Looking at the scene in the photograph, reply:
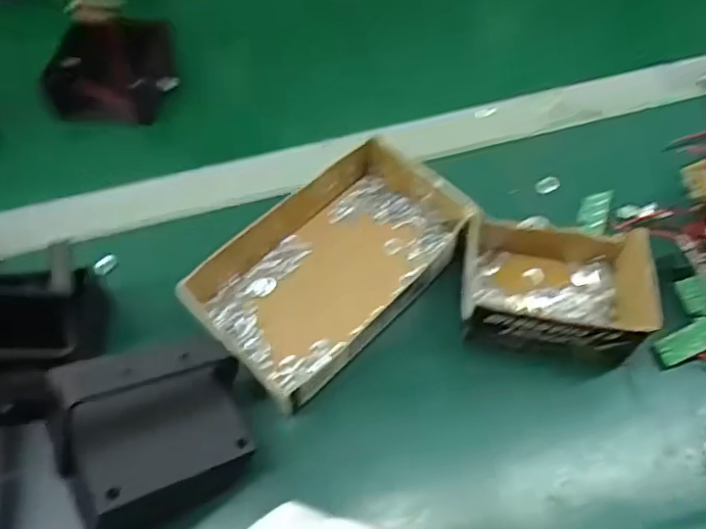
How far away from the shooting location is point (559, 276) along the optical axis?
41.3cm

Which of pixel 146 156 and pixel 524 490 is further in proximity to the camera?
pixel 146 156

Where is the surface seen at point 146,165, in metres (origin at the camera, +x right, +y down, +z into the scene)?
(-0.238, -0.114, 0.686)

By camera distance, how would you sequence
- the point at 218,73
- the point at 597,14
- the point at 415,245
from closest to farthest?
the point at 415,245 < the point at 597,14 < the point at 218,73

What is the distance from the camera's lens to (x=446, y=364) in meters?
0.38

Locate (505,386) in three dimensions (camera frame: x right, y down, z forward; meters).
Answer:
(0.093, 0.075, 0.374)

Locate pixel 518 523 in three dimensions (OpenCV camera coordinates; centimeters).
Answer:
(9.1, 14.2, 33.6)

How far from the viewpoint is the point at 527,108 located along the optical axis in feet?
1.61

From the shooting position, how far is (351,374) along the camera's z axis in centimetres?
37.6

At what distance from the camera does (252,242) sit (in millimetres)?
417

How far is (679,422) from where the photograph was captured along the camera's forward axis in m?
0.36

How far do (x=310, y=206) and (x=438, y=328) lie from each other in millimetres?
125

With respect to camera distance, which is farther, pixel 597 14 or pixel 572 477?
pixel 597 14

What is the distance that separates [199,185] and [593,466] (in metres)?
0.37

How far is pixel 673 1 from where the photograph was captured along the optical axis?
0.60 m

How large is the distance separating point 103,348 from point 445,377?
0.22 metres

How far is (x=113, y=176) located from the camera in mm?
656

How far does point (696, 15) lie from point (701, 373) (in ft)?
1.27

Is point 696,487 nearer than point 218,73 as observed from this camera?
Yes

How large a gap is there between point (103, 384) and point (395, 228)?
22.8 centimetres

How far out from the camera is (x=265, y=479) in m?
0.36

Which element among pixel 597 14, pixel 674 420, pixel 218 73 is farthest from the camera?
pixel 218 73

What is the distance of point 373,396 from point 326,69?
1.709ft
